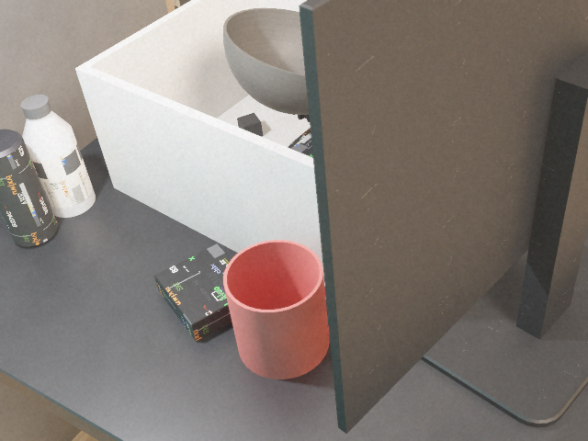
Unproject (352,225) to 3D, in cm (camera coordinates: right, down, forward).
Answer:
(3.2, 0.3, 41.9)

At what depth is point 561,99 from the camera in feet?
1.775

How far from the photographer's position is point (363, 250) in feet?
1.443

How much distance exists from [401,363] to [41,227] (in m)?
0.486

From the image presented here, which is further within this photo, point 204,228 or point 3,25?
point 3,25

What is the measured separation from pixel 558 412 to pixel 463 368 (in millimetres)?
87

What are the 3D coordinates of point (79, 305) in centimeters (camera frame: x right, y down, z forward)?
(-22.6, 9.0, 80.0)

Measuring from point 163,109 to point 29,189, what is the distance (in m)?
0.186

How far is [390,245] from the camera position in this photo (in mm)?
462

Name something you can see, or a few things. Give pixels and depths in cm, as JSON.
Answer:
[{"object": "box", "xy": [197, 291], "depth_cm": 76.2}, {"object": "bottle", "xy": [56, 158], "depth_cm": 85.4}]

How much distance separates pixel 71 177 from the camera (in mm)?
878

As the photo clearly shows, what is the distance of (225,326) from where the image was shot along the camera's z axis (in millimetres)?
760

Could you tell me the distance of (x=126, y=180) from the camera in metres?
0.910

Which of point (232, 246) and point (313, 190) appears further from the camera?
point (232, 246)

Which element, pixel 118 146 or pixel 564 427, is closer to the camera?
pixel 564 427

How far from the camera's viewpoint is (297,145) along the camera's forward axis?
2.820 feet

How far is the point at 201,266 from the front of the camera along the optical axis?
31.01 inches

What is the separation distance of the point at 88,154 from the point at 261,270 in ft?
1.272
